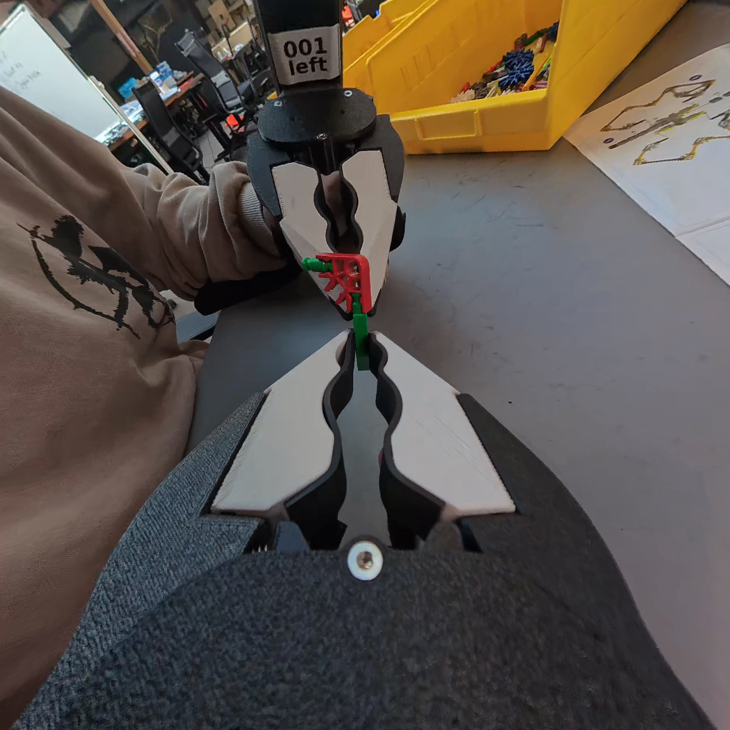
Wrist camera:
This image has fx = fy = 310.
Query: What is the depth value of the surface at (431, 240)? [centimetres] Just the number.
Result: 28.2
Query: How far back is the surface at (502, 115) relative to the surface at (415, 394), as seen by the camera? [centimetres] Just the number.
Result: 17.2
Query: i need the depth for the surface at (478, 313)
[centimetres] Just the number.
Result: 21.5
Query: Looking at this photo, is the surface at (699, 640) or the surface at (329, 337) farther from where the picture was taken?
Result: surface at (329, 337)
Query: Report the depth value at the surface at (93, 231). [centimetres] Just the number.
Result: 29.9
